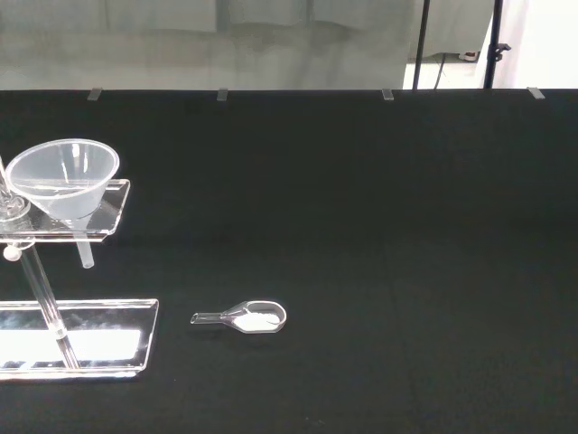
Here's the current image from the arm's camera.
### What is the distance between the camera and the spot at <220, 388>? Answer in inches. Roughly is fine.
22in

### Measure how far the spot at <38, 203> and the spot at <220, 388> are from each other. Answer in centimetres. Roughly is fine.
25cm

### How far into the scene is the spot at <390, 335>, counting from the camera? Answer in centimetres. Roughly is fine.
61cm

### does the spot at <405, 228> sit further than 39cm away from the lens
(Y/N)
Y

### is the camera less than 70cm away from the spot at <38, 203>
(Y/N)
Y

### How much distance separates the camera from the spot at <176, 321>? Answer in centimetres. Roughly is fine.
62cm

